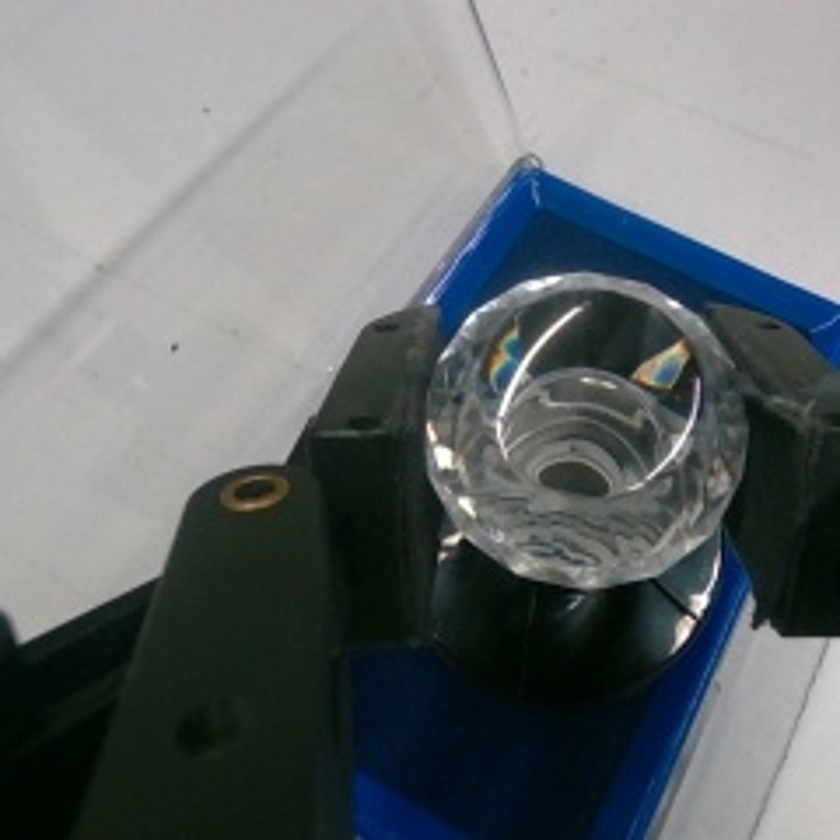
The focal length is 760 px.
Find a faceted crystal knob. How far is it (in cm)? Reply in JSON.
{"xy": [586, 404], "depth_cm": 10.4}
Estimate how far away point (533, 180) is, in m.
0.17
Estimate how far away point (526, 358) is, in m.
0.10
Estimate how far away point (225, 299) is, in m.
0.17
